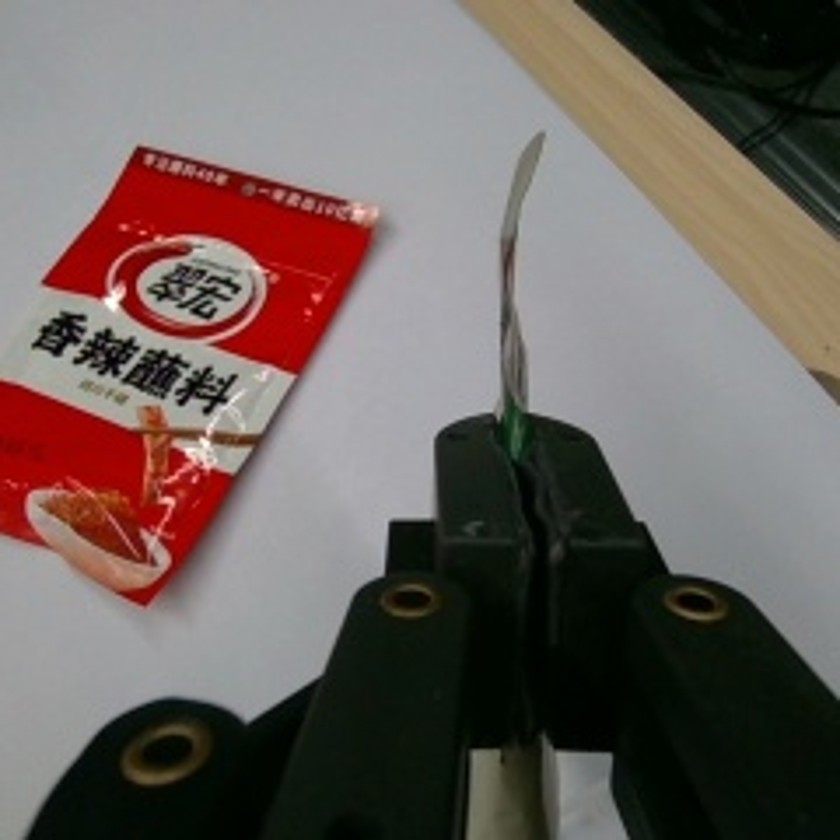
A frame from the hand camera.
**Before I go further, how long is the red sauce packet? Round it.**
22 centimeters

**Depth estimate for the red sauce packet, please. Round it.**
34 centimeters

